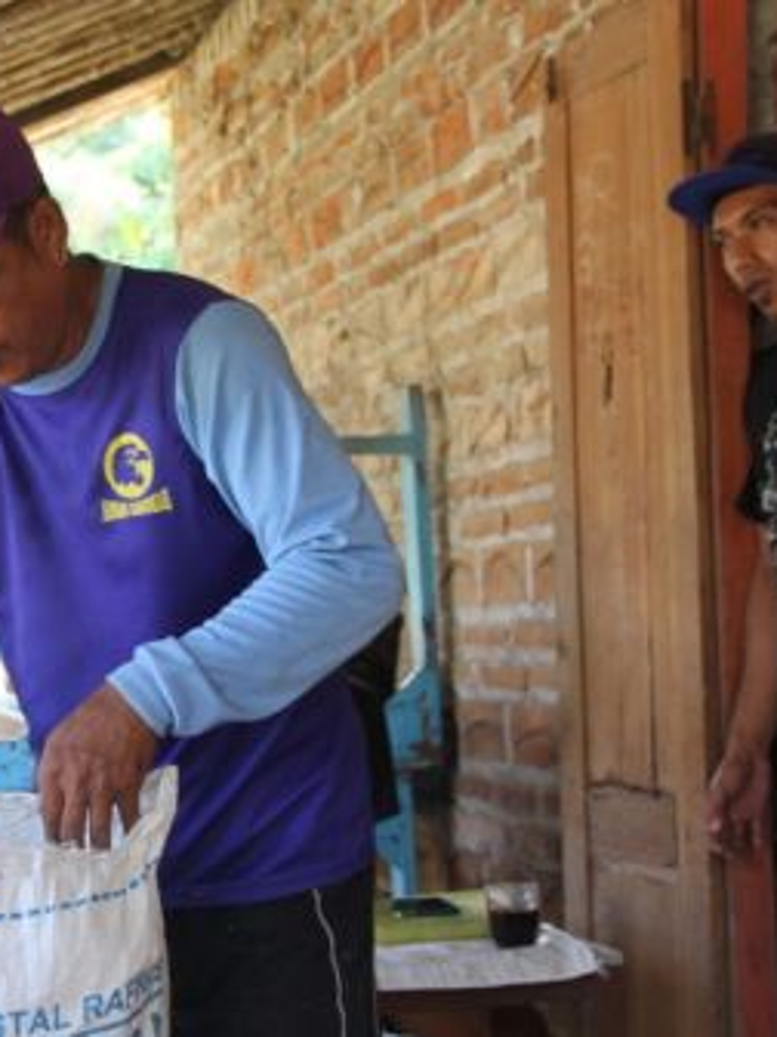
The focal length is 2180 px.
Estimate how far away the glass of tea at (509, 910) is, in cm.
392.2
